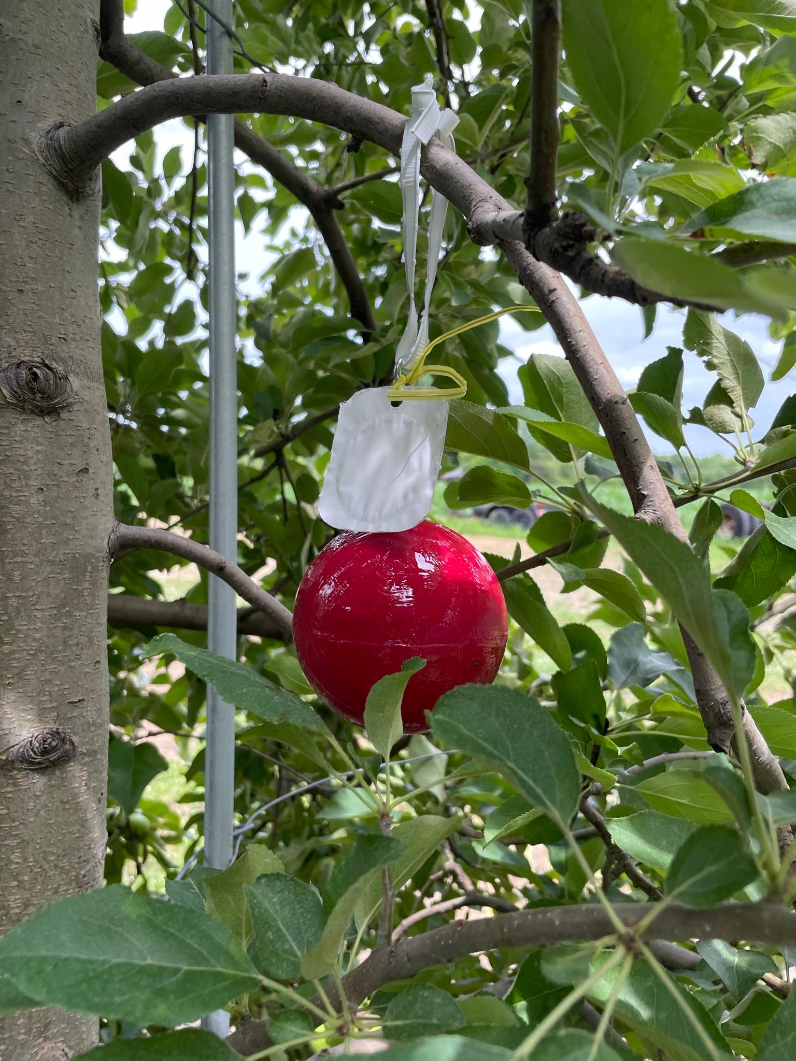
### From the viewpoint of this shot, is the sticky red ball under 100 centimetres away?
yes

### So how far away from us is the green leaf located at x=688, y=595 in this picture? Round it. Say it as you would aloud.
thirty-five centimetres

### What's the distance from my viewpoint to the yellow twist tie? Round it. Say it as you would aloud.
fifty-three centimetres

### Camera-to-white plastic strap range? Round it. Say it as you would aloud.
fifty-two centimetres

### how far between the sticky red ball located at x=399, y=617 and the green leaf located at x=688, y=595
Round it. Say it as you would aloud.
eighteen centimetres

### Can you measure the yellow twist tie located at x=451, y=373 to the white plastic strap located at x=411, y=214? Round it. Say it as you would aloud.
seven centimetres

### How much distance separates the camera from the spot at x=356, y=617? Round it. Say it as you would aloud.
fifty centimetres

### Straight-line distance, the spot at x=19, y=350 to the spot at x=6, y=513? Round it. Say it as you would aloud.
seven centimetres

